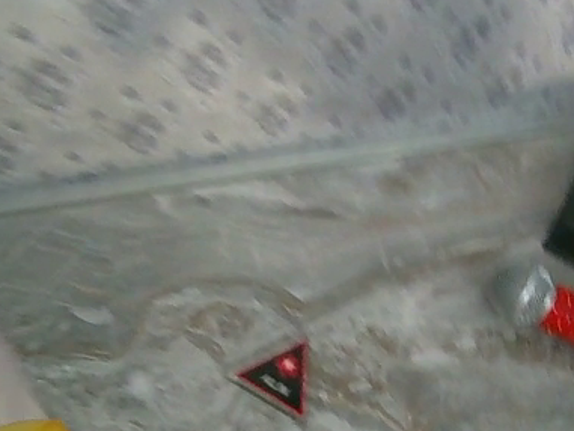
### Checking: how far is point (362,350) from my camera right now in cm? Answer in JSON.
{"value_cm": 45.5}

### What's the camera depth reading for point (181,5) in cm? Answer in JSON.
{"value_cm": 42.5}

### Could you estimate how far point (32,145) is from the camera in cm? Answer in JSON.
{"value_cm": 50.5}

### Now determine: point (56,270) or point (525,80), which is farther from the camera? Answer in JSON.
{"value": "point (525,80)"}

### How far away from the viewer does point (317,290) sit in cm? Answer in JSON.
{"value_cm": 48.2}

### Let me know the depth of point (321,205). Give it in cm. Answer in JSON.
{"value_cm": 52.8}

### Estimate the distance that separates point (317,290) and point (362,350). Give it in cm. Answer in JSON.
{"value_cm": 6.2}

